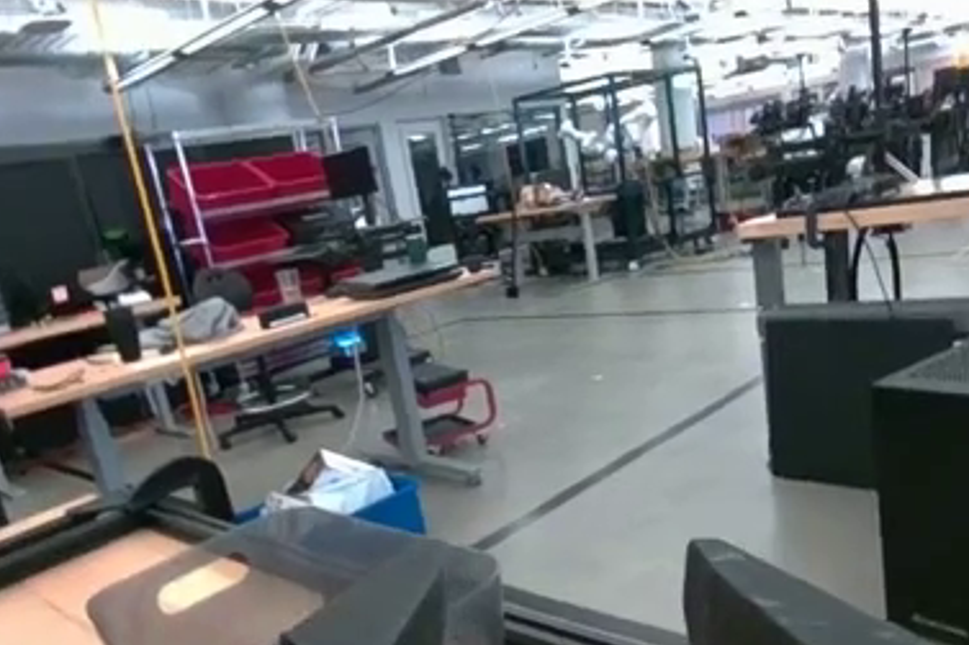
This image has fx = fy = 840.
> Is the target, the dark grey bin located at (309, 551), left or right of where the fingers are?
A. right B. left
B
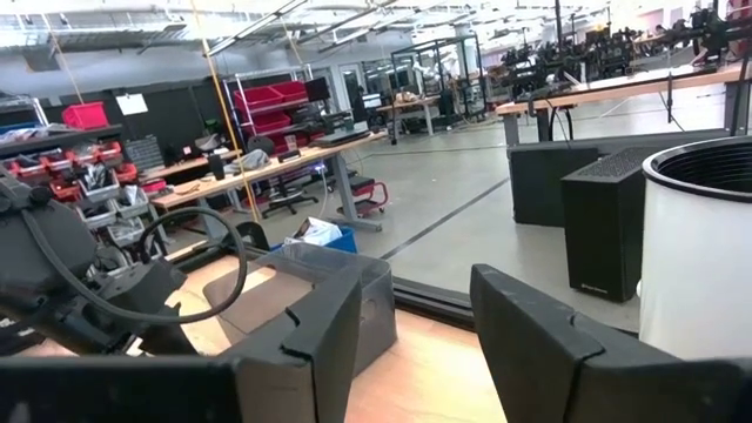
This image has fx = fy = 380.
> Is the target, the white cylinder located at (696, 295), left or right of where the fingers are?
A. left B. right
B
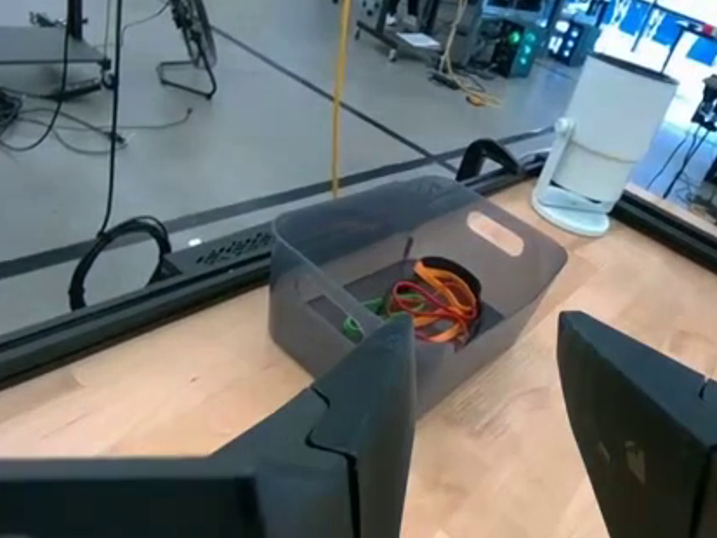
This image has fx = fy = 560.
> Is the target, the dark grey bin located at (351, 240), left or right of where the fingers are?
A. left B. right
A
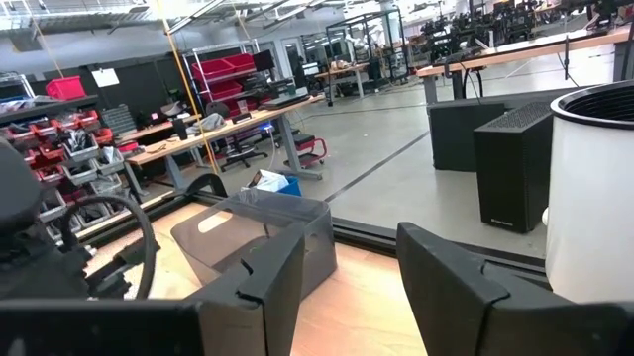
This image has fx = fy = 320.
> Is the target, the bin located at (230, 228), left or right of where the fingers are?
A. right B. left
B
